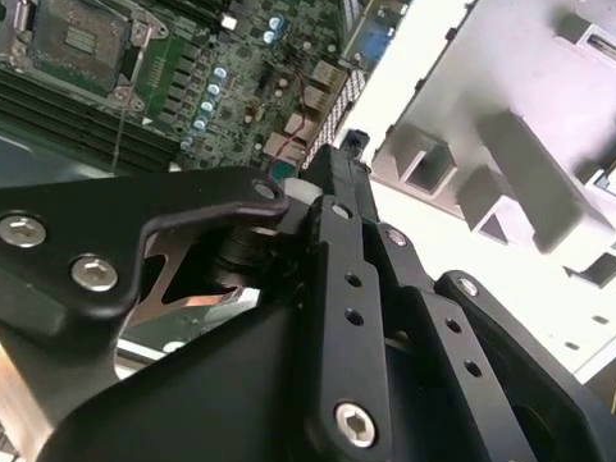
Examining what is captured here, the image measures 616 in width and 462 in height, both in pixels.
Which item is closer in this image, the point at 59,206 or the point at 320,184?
the point at 59,206

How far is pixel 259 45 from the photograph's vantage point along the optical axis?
324mm

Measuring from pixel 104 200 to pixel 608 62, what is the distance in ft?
1.103

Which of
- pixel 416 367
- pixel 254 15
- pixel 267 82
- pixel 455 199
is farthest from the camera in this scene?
pixel 455 199

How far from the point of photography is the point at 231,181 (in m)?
0.108

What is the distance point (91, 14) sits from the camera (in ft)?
1.023

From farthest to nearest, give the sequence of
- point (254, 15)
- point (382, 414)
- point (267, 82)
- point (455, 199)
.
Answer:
point (455, 199), point (267, 82), point (254, 15), point (382, 414)

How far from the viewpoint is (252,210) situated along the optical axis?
0.104m

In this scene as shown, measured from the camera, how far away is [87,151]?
1.214ft

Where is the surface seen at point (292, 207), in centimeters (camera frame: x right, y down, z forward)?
(-0.4, -0.6, 12.2)

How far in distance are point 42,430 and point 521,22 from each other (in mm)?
352

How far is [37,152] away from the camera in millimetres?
364

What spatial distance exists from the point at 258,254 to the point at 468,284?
0.049 metres

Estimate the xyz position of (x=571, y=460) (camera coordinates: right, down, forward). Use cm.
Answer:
(4.4, 3.8, 8.7)

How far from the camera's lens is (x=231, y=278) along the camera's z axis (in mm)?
110

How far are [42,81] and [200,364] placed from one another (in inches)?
13.34

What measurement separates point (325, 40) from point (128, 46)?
129mm

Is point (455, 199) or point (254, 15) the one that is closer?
point (254, 15)

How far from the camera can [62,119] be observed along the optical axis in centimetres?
35.5

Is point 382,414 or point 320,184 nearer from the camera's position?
point 382,414

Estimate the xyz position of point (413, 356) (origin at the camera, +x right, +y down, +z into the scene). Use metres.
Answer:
(0.019, 0.023, 0.093)

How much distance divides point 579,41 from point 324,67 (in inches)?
6.21

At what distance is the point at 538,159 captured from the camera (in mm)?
307
